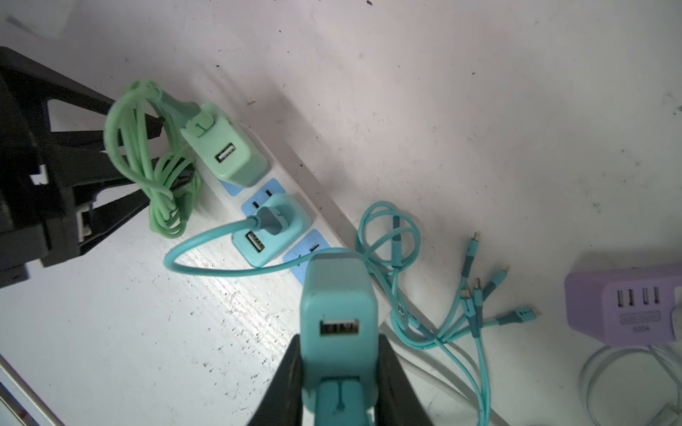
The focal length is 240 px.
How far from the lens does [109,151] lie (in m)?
0.13

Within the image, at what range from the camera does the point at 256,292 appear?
0.21 meters

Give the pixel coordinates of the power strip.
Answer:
(313, 246)

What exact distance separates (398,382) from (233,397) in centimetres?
20.2

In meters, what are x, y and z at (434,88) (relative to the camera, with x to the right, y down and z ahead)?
(0.087, -0.103, 0.219)

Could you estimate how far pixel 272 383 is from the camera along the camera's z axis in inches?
2.74

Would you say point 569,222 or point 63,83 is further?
point 569,222

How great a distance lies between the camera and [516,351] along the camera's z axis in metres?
0.22

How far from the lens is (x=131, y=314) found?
7.93 inches

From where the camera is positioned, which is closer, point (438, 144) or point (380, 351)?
point (380, 351)

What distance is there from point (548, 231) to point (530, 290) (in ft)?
0.18

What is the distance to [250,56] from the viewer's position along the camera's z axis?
21.2cm

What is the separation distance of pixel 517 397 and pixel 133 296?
34.7 centimetres

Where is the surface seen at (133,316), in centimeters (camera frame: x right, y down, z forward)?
(-17.5, 8.5, 20.1)

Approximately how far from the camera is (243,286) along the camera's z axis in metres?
0.21

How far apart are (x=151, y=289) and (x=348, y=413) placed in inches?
8.41

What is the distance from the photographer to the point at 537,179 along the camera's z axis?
22.2 cm

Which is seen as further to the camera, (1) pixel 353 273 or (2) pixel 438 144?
(2) pixel 438 144
